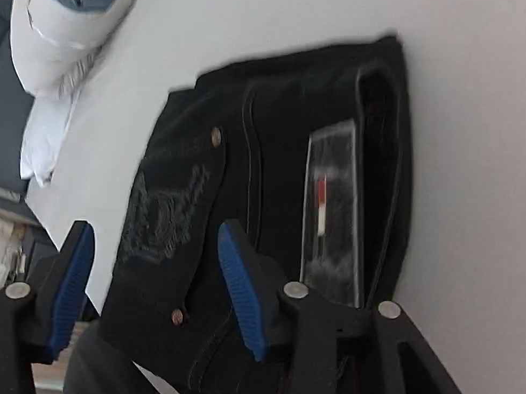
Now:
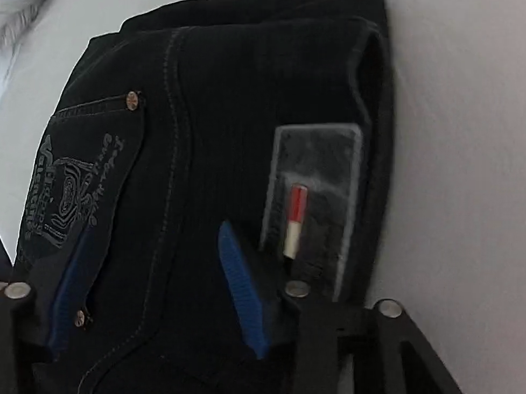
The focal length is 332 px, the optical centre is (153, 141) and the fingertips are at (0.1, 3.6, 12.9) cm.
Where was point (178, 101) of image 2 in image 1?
[252, 136]
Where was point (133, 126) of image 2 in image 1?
[217, 158]
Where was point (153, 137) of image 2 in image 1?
[233, 165]
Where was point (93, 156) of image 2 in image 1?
[184, 186]
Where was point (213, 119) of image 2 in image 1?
[278, 143]
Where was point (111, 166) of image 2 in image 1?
[200, 191]
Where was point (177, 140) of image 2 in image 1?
[251, 161]
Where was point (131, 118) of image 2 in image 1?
[215, 152]
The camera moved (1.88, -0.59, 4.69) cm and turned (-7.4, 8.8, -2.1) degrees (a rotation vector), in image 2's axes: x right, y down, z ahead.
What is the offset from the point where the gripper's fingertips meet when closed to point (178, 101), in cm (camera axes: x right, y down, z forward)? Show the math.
Same point in image 1: (252, 136)
Lens distortion: too large to triangulate
Depth by eye: about 16.2 cm
Right of the camera = (x - centre x) * depth / focal length = (178 - 153) * 16.2 / 332 = 1.2 cm
Down from the camera = (y - centre y) * depth / focal length = (101 - 141) * 16.2 / 332 = -2.0 cm
Offset = (right, down, depth) - fingertips = (1.2, -2.0, 16.2) - (0.1, 3.6, 12.9) = (1.1, -5.6, 3.3) cm
Between the fingers? no
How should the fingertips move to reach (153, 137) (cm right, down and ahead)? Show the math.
Same point in image 1: (233, 165)
Lens distortion: small
Without the rotation = (233, 165) rotated by (7.4, -8.8, 2.1) degrees = (180, 124)
Shift in x = 180 - 153 = 27 px
Pixels from centre = 180 - 153 = 27 px
Depth = (focal length * move right - pixels from centre * move ahead) / shift = (332 * 1.88 - 27 * 4.69) / 27 = (624.16 - 126.63) / 27 = 497.53 / 27 = 18.4 cm
Right of the camera = (x - centre x) * depth / focal length = (153 - 153) * 18.4 / 332 = 0.0 cm
Down from the camera = (y - centre y) * depth / focal length = (137 - 141) * 18.4 / 332 = -0.2 cm
Offset = (right, down, depth) - fingertips = (0.0, -0.2, 18.4) - (0.1, 3.6, 12.9) = (-0.1, -3.8, 5.5) cm
Between the fingers? no
